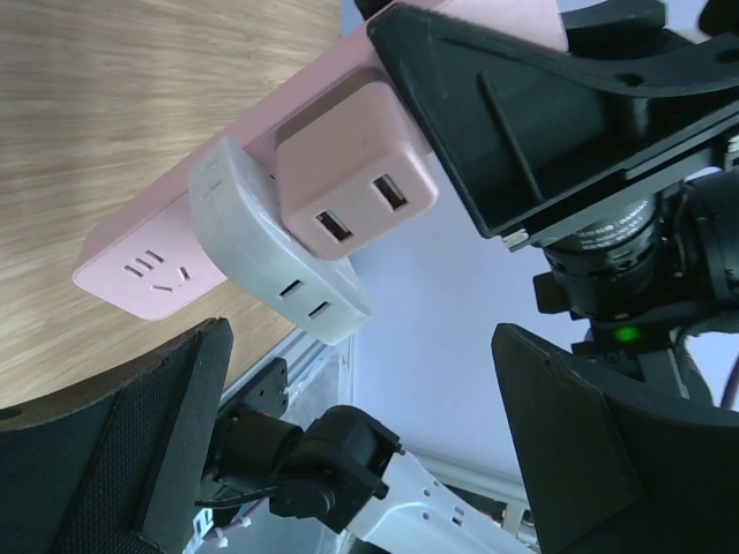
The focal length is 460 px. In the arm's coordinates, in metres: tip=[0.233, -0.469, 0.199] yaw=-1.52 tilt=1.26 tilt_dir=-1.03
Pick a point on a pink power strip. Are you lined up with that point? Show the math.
Pink power strip: pixel (144, 264)
Where the gripper would land if it went straight down: (105, 288)
Gap right in the image ≈ 0.007 m
Gap up in the image ≈ 0.010 m
Image right, in the arm's axes = (cos(yaw), sin(yaw)) = (cos(-1.52), sin(-1.52)) = (0.051, -0.999)
Image up, in the arm's axes = (-sin(yaw), cos(yaw)) = (0.999, 0.051)
Move = gap right × image right + gap up × image up = 0.007 × (0.051, -0.999) + 0.010 × (0.999, 0.051) = (0.010, -0.006) m
New position = tip + move = (0.233, -0.469) + (0.010, -0.006) = (0.243, -0.475) m
Length of the move = √(0.010² + (-0.006)²) = 0.012 m
Lined up (within 0.02 m)? 0.012 < 0.02, so yes
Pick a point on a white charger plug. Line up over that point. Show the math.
White charger plug: pixel (312, 291)
Where the gripper would land if it went straight down: (105, 288)
Gap right in the image ≈ -0.019 m, after correcting for the viewing angle (in raw pixels, the point is right of the landing spot)
Gap up in the image ≈ 0.023 m
Image right, in the arm's axes = (cos(yaw), sin(yaw)) = (cos(-1.52), sin(-1.52)) = (0.051, -0.999)
Image up, in the arm's axes = (-sin(yaw), cos(yaw)) = (0.999, 0.051)
Move = gap right × image right + gap up × image up = -0.019 × (0.051, -0.999) + 0.023 × (0.999, 0.051) = (0.022, 0.020) m
New position = tip + move = (0.233, -0.469) + (0.022, 0.020) = (0.255, -0.449) m
Length of the move = √(0.022² + 0.020²) = 0.030 m
Already lined up (within 0.02 m)? 0.030 ≥ 0.02, so no
